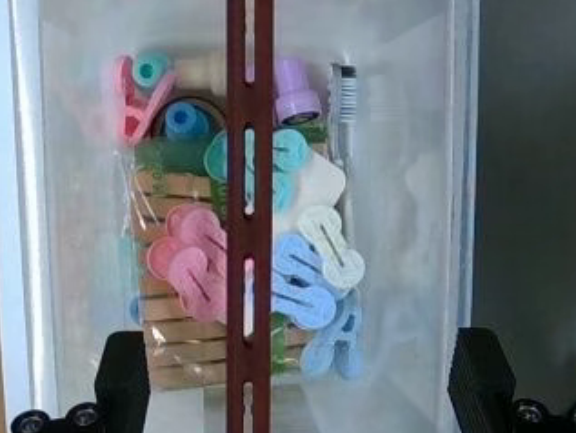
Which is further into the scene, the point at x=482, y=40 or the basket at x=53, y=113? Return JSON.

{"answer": "point at x=482, y=40"}

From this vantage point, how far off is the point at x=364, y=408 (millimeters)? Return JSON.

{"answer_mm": 415}

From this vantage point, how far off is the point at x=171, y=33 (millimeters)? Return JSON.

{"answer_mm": 437}

